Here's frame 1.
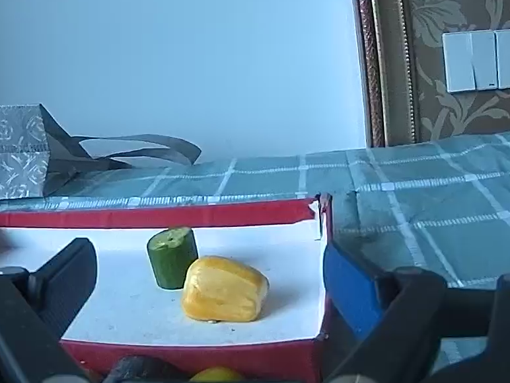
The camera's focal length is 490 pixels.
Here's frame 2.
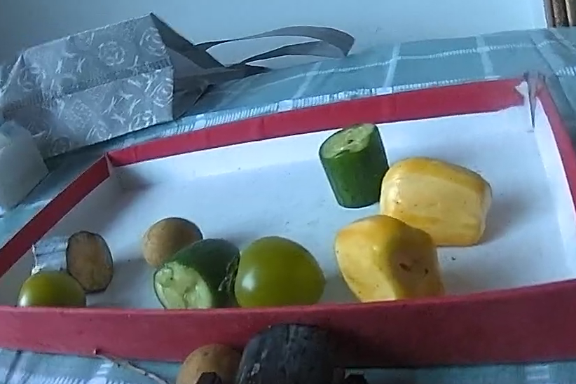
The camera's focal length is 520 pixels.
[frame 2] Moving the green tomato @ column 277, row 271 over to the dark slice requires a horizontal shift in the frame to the left.
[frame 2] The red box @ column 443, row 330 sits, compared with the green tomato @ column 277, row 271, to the right in the photo.
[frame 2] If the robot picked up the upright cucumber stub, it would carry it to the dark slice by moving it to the left in the frame.
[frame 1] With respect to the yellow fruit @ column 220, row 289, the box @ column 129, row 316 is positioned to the left in the frame.
